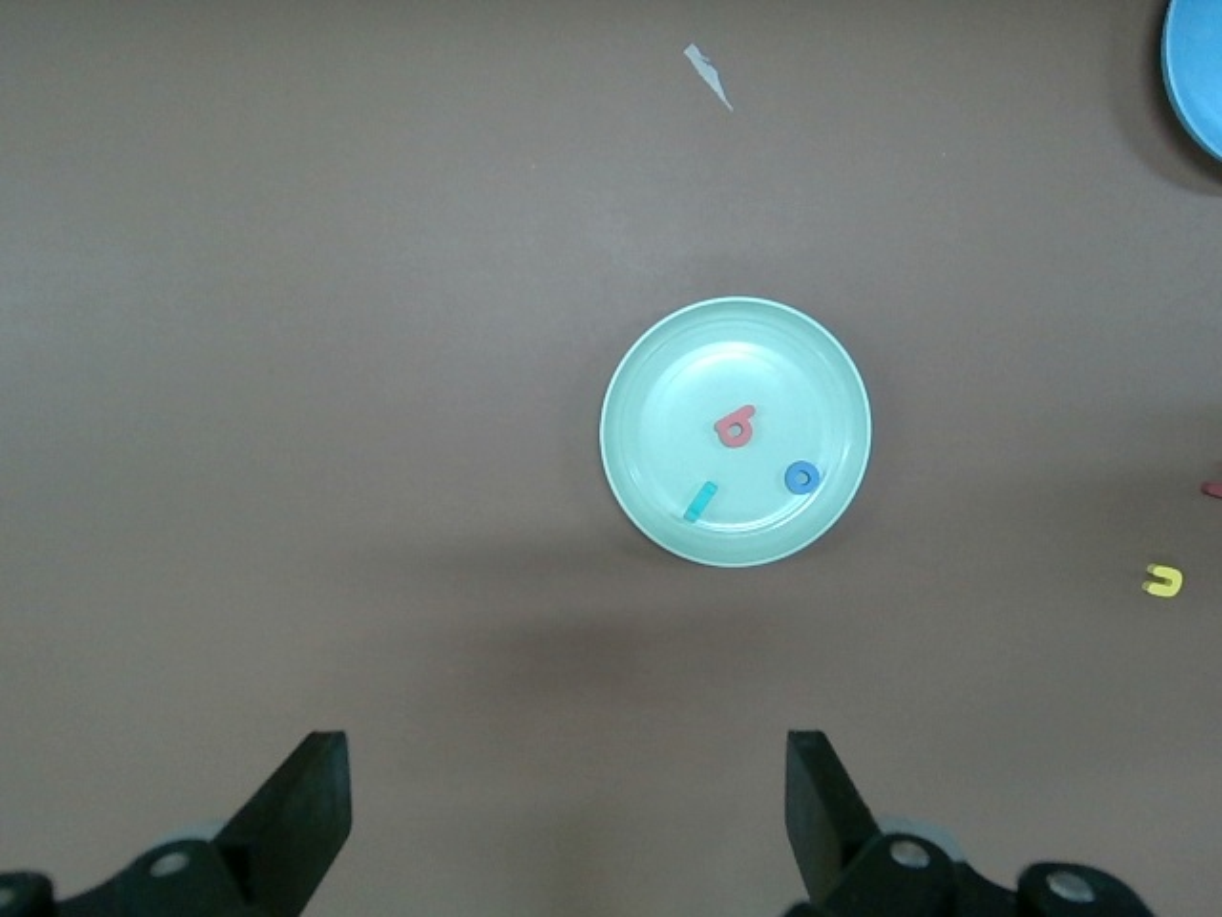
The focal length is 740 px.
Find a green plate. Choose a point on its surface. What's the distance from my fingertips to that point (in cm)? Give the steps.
Where the fingertips would meet: at (570, 746), depth ≈ 16.4 cm
Green plate: at (736, 409), depth ≈ 55.6 cm
Ahead = object depth - fingertip depth = 55.6 - 16.4 = 39.2 cm
Right of the fingertips ≈ 10.0 cm
Down from the fingertips ≈ -10.5 cm
Distance = √(ahead² + right² + down²) = √(39.2² + 10.0² + (-10.5)²) = 41.8 cm
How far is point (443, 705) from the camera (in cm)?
59.5
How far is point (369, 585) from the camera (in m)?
0.583
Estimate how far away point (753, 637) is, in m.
0.585
